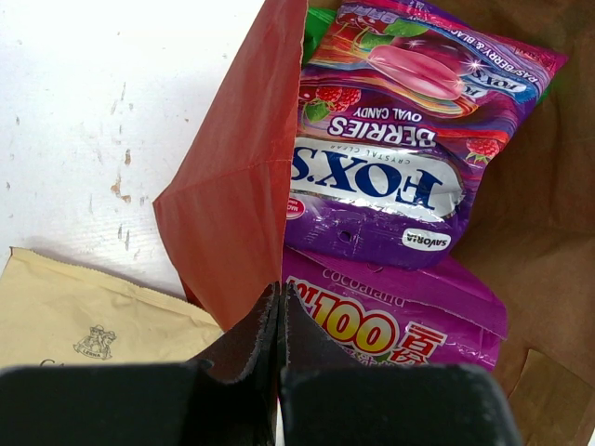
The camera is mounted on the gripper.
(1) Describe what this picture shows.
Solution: A black gripper reaches over a red sheet-like flap, with a purple Fox's Berries candy bag and a magenta packet beside it on brown material, and a beige paper item on a stained white surface to the left.
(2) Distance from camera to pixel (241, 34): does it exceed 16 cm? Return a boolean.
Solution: true
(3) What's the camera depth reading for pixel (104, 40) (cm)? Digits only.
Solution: 35.5
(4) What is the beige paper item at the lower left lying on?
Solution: A white, stained surface
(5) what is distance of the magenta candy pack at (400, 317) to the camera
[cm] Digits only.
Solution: 18.3
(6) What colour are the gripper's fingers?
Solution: Black
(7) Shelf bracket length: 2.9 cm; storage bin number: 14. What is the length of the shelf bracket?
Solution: The shelf bracket is 2.9 cm long.
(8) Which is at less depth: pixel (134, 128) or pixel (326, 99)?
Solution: pixel (326, 99)
